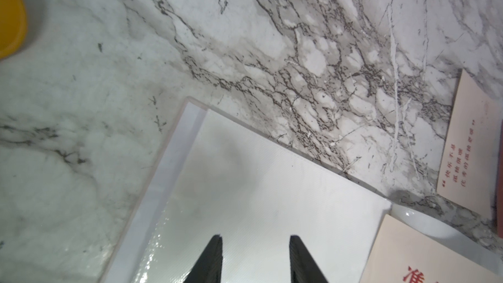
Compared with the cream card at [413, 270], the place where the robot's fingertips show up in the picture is higher.
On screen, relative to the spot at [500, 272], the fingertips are higher.
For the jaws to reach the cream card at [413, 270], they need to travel 12.1 centimeters right, 5.7 centimeters down and 2.0 centimeters forward.
